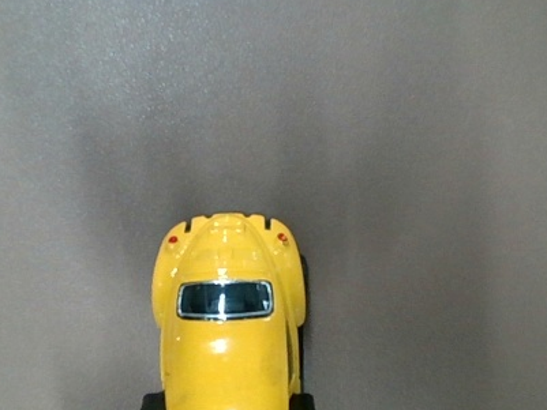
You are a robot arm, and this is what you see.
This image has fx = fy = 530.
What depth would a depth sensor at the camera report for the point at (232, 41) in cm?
16.5 cm.
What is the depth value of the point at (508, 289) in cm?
18.3 cm.
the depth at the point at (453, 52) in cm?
17.2 cm.
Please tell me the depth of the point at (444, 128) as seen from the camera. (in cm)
17.4 cm.
